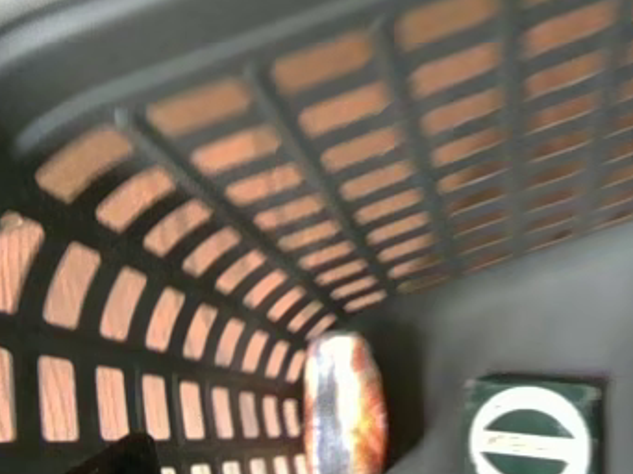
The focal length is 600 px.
Relative to the square green packet at (535, 447), the basket at (356, 145) is, in the camera's directions, 8.2 centimeters left, 13.1 centimeters up and 9.1 centimeters back.
In this photo, the way the orange-red packet at (345, 410) must go, left or right, to reach the square green packet at (535, 447) is right.
In image terms, the vertical direction the orange-red packet at (345, 410) must move to reach the basket at (356, 145) is up.
